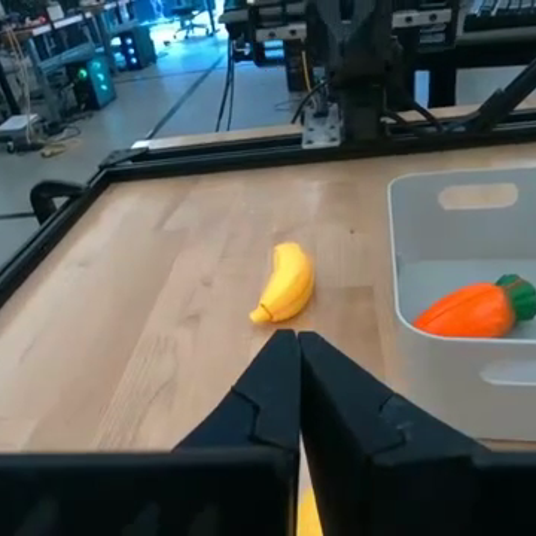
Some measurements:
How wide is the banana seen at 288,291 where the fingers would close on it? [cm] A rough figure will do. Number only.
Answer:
4
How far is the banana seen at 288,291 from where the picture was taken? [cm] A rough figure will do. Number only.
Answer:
37
